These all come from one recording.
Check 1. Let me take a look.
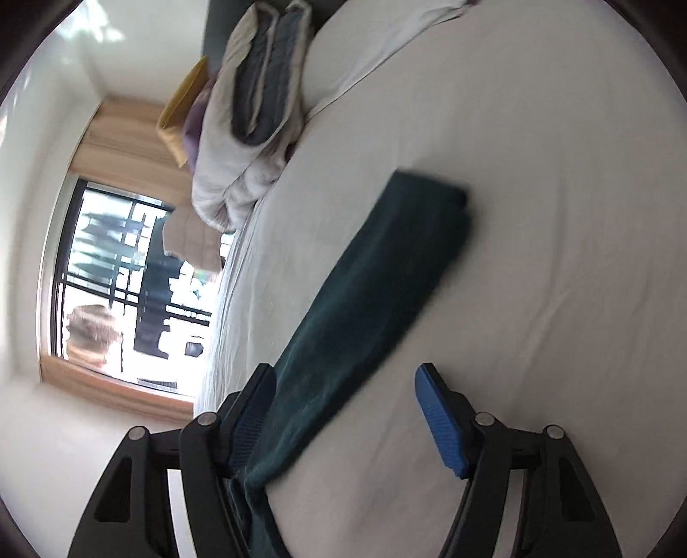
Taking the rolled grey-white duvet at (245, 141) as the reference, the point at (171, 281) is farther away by 189 cm.
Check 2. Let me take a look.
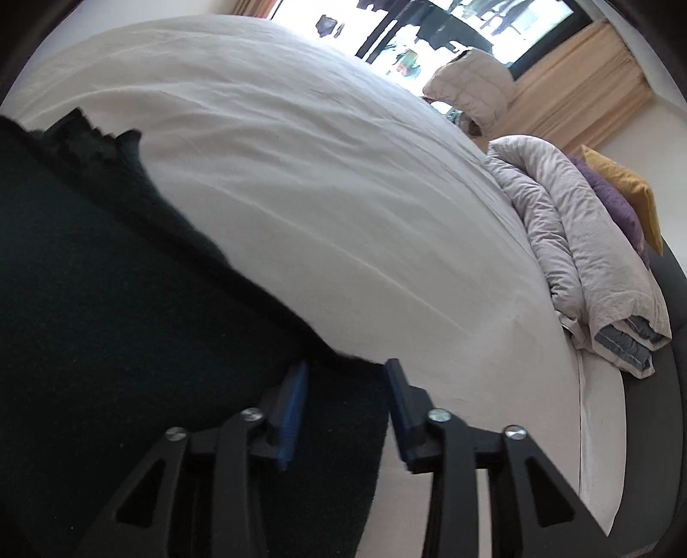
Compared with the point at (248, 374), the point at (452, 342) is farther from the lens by 9 cm.
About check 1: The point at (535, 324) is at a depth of 8 cm.
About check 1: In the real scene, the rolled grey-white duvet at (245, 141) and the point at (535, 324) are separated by 67 cm, point to point.
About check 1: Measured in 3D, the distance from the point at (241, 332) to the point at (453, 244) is 44 cm.
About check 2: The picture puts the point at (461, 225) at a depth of 31 cm.
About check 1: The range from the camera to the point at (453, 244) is 13 cm.
